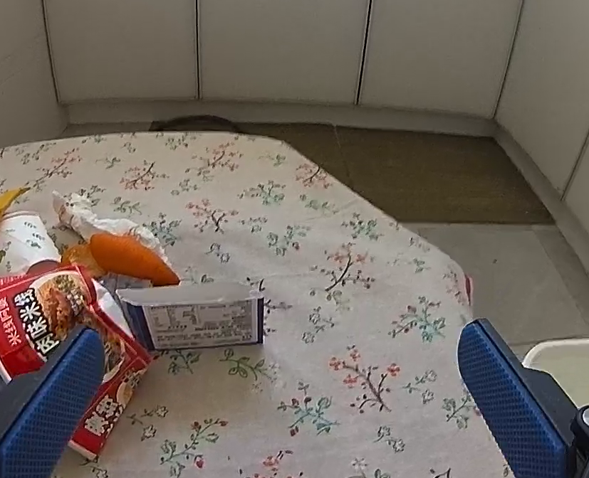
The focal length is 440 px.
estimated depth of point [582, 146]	744 millimetres
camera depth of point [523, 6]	885 millimetres
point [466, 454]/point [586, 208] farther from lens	point [586, 208]
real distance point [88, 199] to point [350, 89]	789 millimetres
